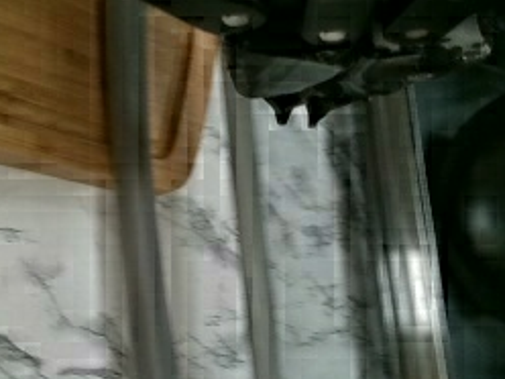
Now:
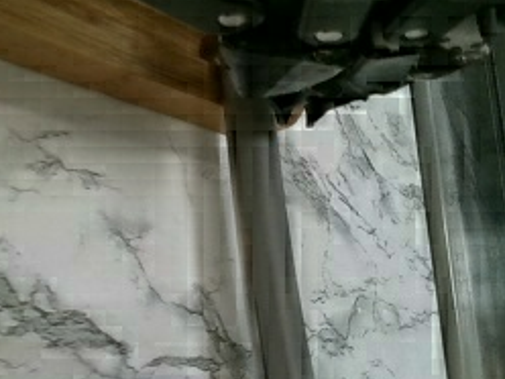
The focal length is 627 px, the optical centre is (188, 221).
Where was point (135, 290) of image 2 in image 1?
[48, 318]
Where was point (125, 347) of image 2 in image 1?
[38, 360]
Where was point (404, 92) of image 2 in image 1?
[303, 149]
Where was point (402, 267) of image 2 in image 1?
[301, 295]
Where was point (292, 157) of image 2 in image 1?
[191, 209]
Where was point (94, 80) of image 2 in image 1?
[15, 162]
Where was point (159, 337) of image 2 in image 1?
[68, 352]
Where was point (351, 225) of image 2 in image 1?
hidden
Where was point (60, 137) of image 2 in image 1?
out of view
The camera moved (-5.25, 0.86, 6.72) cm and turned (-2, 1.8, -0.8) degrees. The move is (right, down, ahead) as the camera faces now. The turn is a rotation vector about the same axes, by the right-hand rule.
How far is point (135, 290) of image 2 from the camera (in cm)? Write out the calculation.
In image 1: (48, 318)
Lens distortion: small
Corrected for the turn = (48, 318) rotated by (2, -1.8, 0.8) degrees = (27, 294)
Disparity in x = 27 − 135 = -108 px
Pixels from centre = 27 − 188 = -161 px
Depth = (focal length × move right − pixels from centre × move ahead) / disparity = (627 × (-5.25) − (-161) × 6.72) / (-108) = (-3291.75 − (-1081.92)) / (-108) = -2209.83 / (-108) = 20.5 cm
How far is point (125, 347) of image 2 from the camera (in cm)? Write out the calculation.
In image 1: (38, 360)
Lens distortion: small
Corrected for the turn = (38, 360) rotated by (2, -1.8, 0.8) degrees = (16, 336)
Disparity in x = 16 − 125 = -109 px
Pixels from centre = 16 − 188 = -172 px
Depth = (focal length × move right − pixels from centre × move ahead) / disparity = (627 × (-5.25) − (-172) × 6.72) / (-109) = (-3291.75 − (-1155.84)) / (-109) = -2135.91 / (-109) = 19.6 cm
